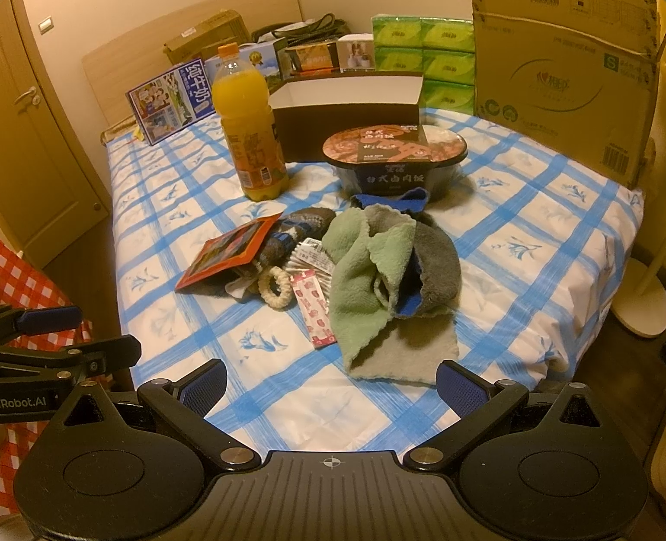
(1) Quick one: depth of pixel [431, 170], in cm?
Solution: 41.7
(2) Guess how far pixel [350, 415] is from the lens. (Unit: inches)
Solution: 10.9
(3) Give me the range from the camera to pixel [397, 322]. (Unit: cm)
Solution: 33.4
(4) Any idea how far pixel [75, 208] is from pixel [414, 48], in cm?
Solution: 199.6
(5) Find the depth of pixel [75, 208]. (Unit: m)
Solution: 1.516
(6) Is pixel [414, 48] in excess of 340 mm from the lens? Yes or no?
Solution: Yes.
